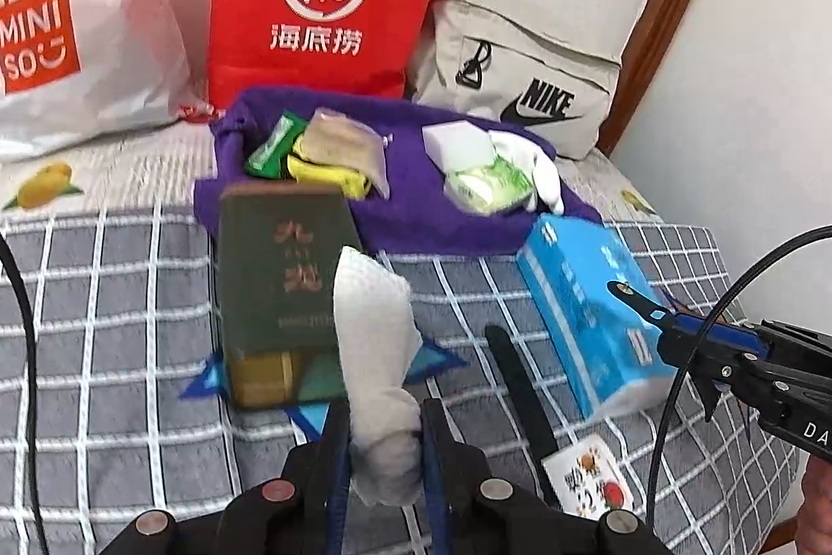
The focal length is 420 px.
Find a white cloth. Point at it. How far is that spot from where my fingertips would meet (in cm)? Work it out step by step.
Where the fingertips would meet: at (382, 414), depth ≈ 13.1 cm
White cloth: at (377, 331), depth ≈ 12.6 cm
Forward = object depth - fingertip depth = 12.6 - 13.1 = -0.5 cm
Right of the fingertips ≈ -0.1 cm
Down from the fingertips ≈ -2.7 cm
Straight-line distance = sqrt(forward^2 + right^2 + down^2) = sqrt((-0.5)^2 + (-0.1)^2 + (-2.7)^2) = 2.7 cm
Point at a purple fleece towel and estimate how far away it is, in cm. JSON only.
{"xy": [418, 219], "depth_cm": 29.4}
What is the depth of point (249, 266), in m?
0.20
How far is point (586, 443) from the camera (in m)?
0.24
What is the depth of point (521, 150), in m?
0.38
